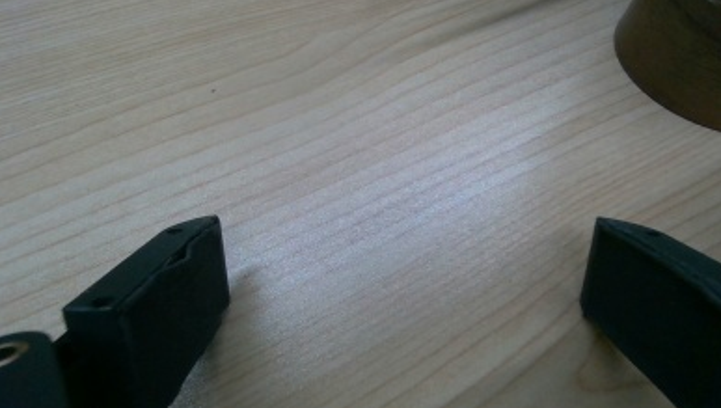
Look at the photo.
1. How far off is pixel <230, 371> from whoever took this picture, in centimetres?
About 9.0 cm
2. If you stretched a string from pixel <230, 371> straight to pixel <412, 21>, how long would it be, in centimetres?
About 12.8 cm
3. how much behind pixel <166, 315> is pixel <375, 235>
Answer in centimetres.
About 4.1 cm
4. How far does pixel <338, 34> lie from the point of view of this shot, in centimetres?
About 14.3 cm
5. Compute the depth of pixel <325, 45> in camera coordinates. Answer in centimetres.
About 14.0 cm
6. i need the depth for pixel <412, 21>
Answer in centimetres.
About 14.7 cm
